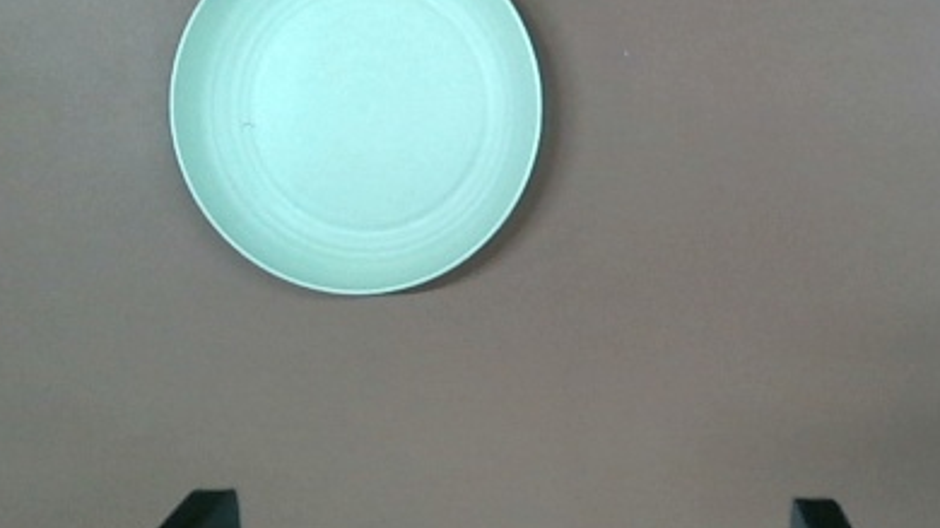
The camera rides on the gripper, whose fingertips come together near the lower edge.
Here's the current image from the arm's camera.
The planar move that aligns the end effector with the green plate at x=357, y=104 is 13 cm to the left and 5 cm up.
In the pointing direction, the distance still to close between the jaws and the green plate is 42 cm.
